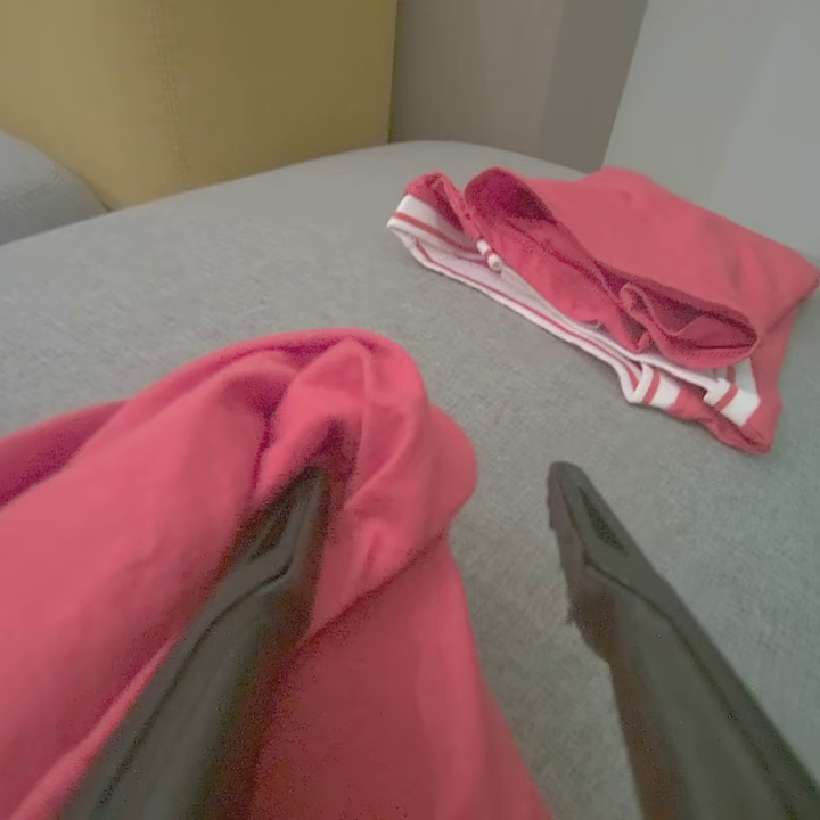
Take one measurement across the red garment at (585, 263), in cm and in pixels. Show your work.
Actual size ~ 20.0 cm
Opposite edges: (415, 180), (782, 360)
Size in pixels = sqrt((782 - 415)**2 + (360 - 180)**2) = 409 px
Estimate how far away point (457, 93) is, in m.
0.612
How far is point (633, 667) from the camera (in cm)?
7.1
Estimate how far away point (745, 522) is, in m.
0.198
